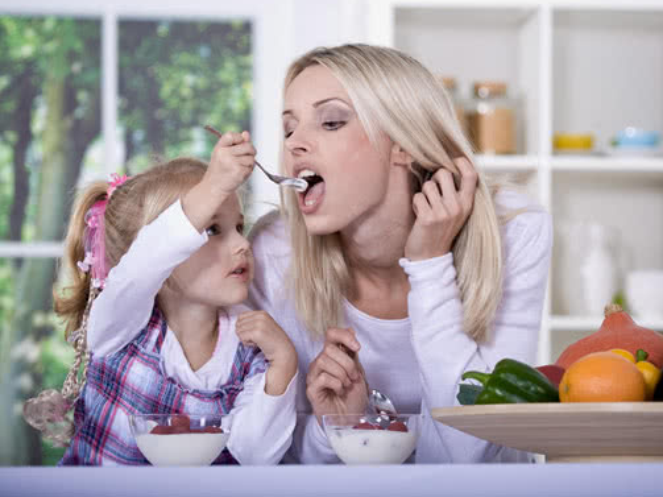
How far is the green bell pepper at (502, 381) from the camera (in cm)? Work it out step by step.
Edges: (458, 392), (558, 390)
Physical span ≈ 10.8 cm
Span in pixels = √((558 − 458)² + (392 − 390)²) = 100 px
Focal length ≈ 1740 px
Depth = focal length × physical span ÷ span in pixels = 1740 × 10.8 ÷ 100 = 187.9 cm
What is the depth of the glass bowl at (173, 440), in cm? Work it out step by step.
Edges: (134, 436), (228, 437)
Physical span ≈ 10.8 cm
Span in pixels = √((228 − 134)² + (437 − 436)²) = 94 px
Depth = focal length × physical span ÷ span in pixels = 1740 × 10.8 ÷ 94 = 199.9 cm
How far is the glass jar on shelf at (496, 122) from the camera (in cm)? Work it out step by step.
Edges: (493, 81), (493, 155)
Physical span ≈ 17.5 cm
Span in pixels = 155 − 81 = 74 px
Depth = focal length × physical span ÷ span in pixels = 1740 × 17.5 ÷ 74 = 411.5 cm
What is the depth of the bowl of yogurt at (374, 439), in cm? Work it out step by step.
Edges: (327, 439), (415, 439)
Physical span ≈ 10.7 cm
Span in pixels = 415 − 327 = 88 px
Depth = focal length × physical span ÷ span in pixels = 1740 × 10.7 ÷ 88 = 211.6 cm
